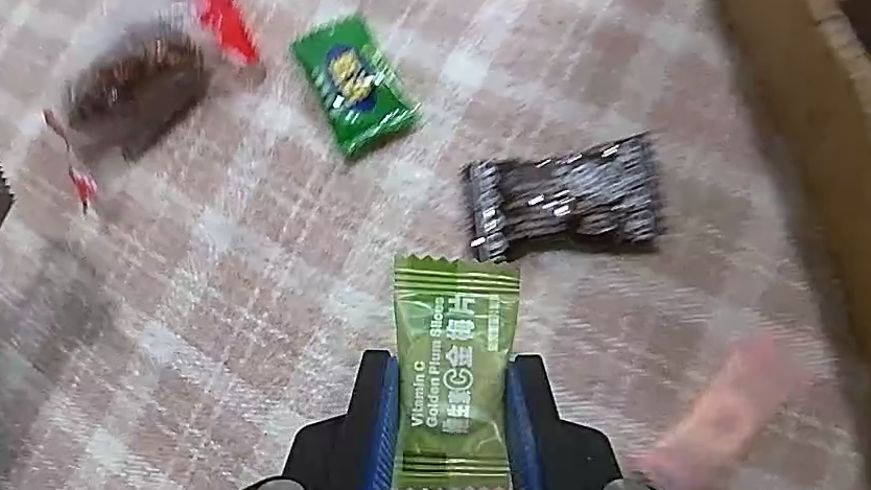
Input: distance from the dark cake at (138,73) to the black packet at (566,199) in inches? Digits only.
Output: 5.1
Input: dist the pink packet at (723,418) to the cardboard box at (806,94) in inches? Digits only.
Output: 3.3
Input: Any idea how far the light green plum-slice packet at (453,376) is from the dark green packet at (357,89) in inches? Digits only.
Output: 3.8
Input: How wide should I open the fingers to get around the black packet at (566,199) in inches? Digits only.
Output: 0.9
Input: The black packet at (566,199) length in inches? Digits only.
Output: 2.0
Input: Ranking the cardboard box and the light green plum-slice packet at (453,376) by distance from the camera, which comes out farther?
Output: cardboard box
